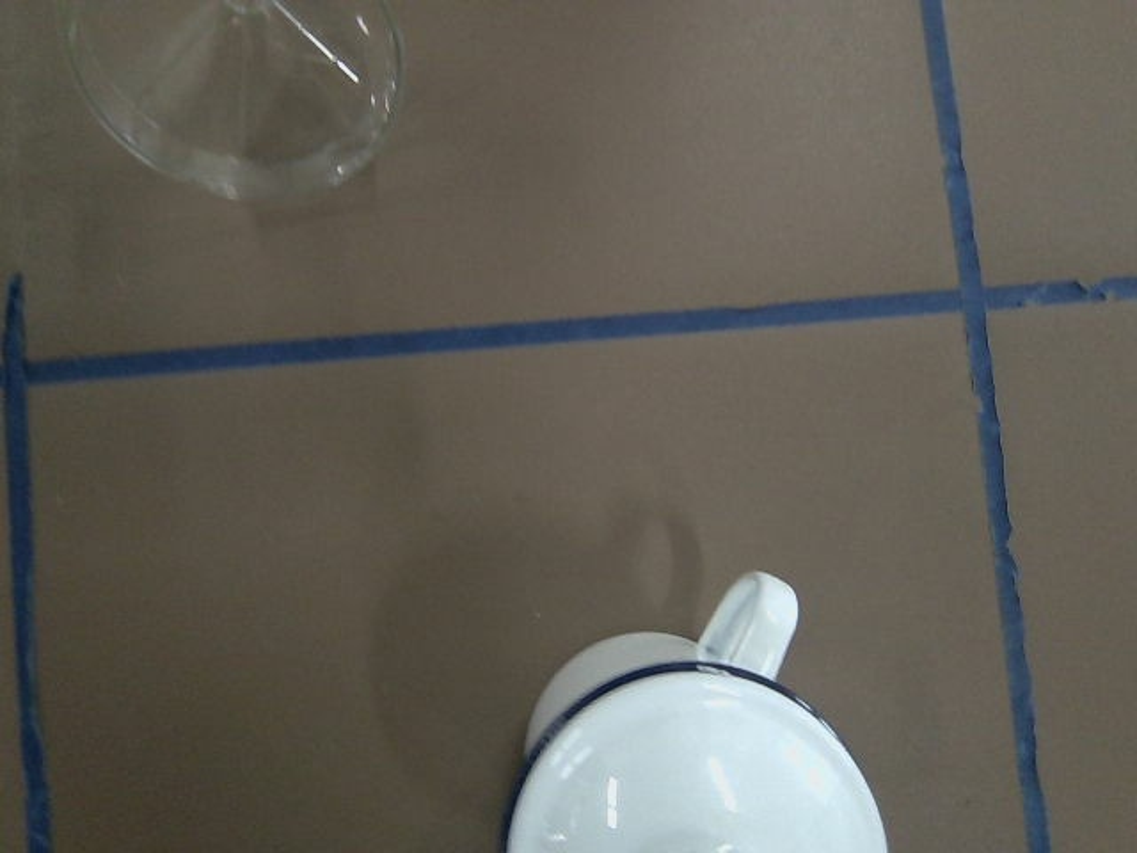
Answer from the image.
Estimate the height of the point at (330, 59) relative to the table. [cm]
0.0 cm

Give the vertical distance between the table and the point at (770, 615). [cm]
6.9 cm

